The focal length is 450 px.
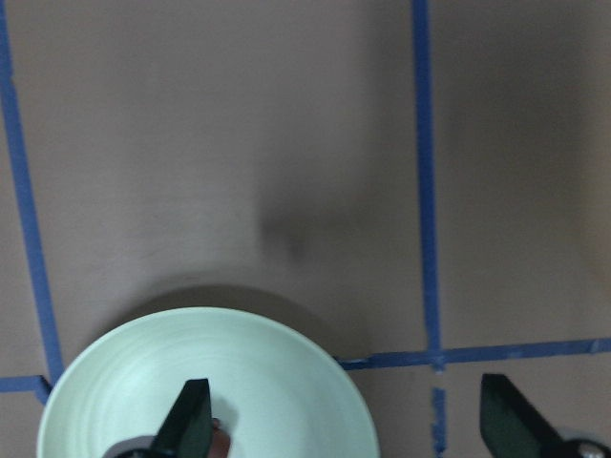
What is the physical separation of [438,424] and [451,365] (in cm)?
4.3

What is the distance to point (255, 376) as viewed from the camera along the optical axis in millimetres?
284

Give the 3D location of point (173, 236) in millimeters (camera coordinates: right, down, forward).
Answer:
(-87, 5, 278)

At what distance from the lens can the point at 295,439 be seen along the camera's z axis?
291mm

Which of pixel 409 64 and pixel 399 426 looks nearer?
pixel 409 64

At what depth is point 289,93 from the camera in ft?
0.870

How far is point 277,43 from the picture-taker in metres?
0.260

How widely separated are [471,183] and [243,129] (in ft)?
0.472

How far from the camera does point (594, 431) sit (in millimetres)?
309

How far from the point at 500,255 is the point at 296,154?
0.145m

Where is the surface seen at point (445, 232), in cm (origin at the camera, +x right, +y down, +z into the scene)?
(8.4, 0.2, 28.3)

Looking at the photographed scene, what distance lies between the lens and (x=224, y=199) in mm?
275

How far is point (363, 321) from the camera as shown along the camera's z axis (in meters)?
0.292

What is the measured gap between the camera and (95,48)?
257 mm

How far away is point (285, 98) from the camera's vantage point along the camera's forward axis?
10.45 inches

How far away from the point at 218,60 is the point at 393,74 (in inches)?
4.08

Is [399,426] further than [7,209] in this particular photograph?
Yes

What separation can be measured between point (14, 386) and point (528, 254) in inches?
13.66

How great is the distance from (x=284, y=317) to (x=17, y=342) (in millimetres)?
173

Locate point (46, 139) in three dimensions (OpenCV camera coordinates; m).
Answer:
(-0.160, -0.053, 0.266)

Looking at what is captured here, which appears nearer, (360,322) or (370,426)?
(370,426)
